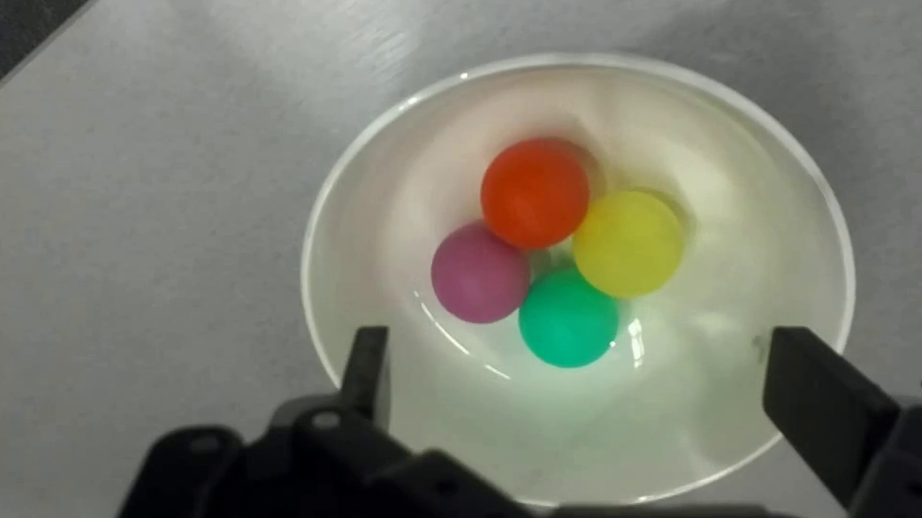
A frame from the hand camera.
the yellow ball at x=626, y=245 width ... 3.8 centimetres
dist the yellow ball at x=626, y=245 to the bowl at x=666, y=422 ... 7.7 centimetres
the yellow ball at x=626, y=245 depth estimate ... 25.5 centimetres
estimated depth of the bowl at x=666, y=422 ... 27.9 centimetres
